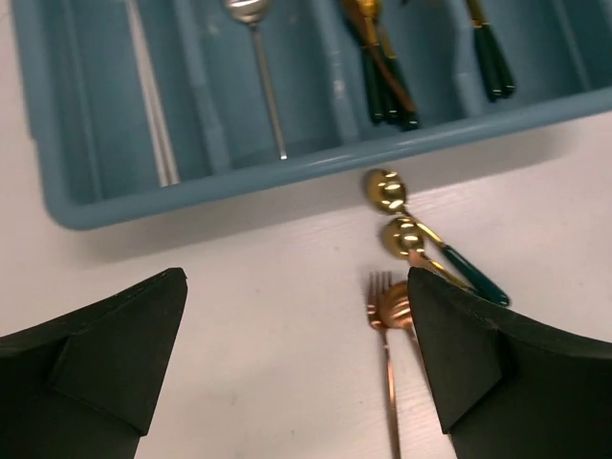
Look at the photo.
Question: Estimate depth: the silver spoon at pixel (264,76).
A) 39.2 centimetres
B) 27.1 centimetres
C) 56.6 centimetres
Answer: A

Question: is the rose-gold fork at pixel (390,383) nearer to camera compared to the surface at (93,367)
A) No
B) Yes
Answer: A

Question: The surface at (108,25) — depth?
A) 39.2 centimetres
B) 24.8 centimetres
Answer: A

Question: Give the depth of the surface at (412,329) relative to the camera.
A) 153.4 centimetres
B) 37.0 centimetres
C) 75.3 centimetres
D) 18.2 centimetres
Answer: B

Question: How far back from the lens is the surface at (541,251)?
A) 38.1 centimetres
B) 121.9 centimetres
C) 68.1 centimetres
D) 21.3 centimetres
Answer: A

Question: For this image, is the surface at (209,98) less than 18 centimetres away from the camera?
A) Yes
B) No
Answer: B

